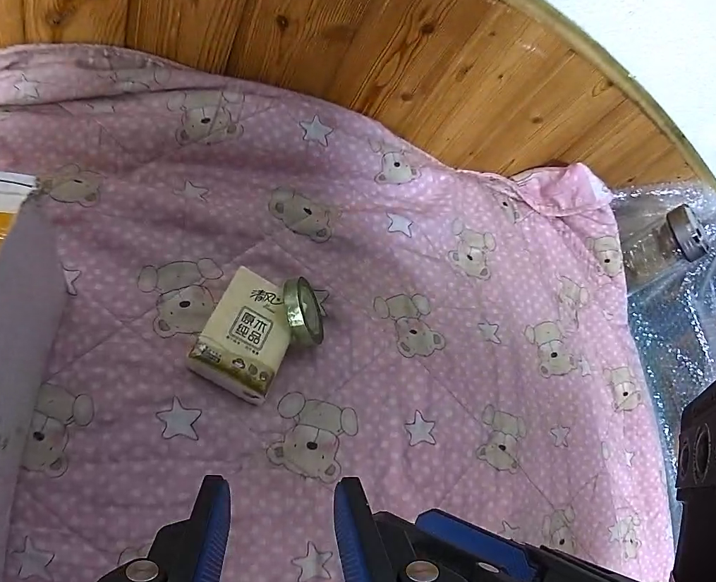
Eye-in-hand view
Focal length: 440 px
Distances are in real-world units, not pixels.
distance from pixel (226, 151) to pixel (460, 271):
23.6 cm
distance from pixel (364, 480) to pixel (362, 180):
25.6 cm
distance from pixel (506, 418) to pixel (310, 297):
20.5 cm
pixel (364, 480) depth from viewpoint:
27.8 cm
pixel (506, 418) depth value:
36.1 cm
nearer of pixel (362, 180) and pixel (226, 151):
pixel (226, 151)
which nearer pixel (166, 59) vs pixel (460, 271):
pixel (166, 59)
